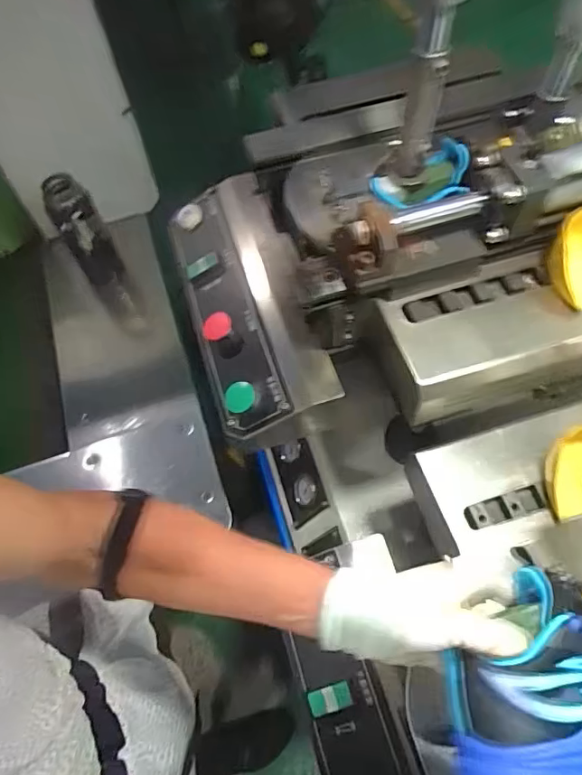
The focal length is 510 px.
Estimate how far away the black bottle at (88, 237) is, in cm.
93.7
